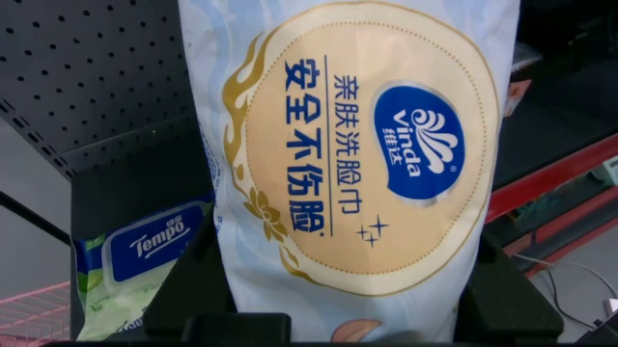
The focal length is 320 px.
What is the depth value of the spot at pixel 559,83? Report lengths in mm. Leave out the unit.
524
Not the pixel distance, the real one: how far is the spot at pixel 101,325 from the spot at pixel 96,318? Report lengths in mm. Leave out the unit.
8
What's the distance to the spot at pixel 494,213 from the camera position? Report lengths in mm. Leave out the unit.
416
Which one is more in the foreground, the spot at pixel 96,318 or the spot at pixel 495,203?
spot at pixel 96,318
